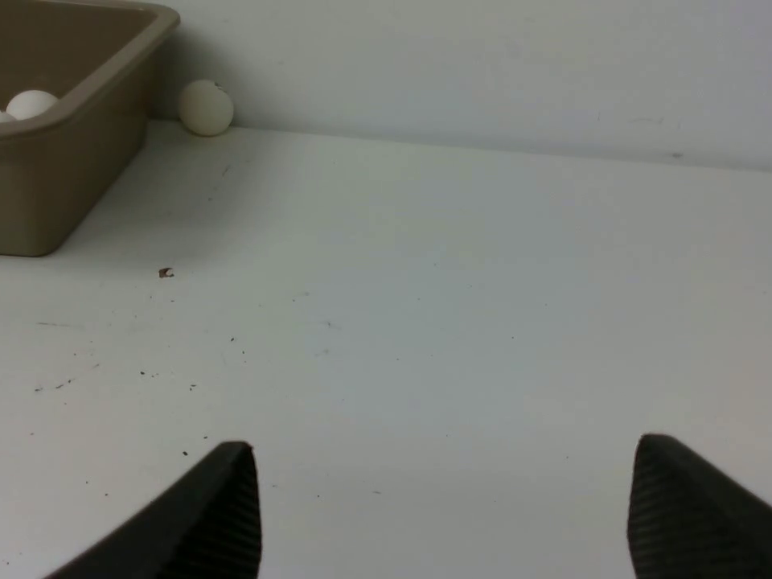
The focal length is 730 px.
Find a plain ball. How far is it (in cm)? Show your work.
Pixel: (205, 103)
Edges: (186, 127), (224, 89)
Apparent span = √((224 − 186)² + (127 − 89)²) = 54 px
True span ≈ 4.1 cm
Distance from the camera = focal length × true span / apparent span = 730 × 4.1 / 54 = 55.4 cm
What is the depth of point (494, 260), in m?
0.446
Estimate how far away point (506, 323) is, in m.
0.395
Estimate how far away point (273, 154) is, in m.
0.548
